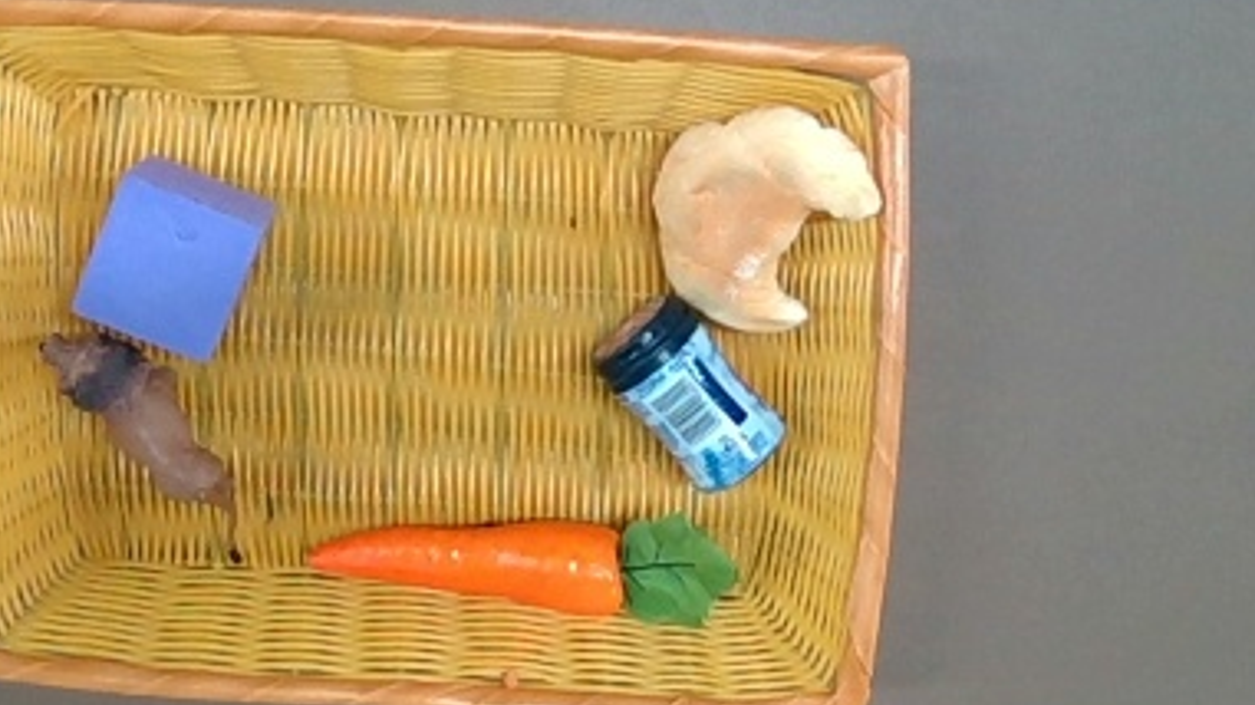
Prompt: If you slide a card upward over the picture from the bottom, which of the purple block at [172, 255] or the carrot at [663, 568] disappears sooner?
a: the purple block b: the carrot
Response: b: the carrot

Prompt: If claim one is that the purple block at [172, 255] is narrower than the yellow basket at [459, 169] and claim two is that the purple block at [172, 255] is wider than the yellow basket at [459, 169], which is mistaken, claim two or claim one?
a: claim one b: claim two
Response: b: claim two

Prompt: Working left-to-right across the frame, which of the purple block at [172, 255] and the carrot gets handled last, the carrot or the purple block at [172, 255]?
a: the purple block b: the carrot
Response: b: the carrot

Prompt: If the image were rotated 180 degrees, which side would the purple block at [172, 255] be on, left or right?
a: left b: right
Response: b: right

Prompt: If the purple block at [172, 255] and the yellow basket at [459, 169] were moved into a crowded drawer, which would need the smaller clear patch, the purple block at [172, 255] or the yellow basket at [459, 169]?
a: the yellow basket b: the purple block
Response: b: the purple block

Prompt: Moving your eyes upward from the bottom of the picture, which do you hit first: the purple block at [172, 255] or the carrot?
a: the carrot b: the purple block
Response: a: the carrot

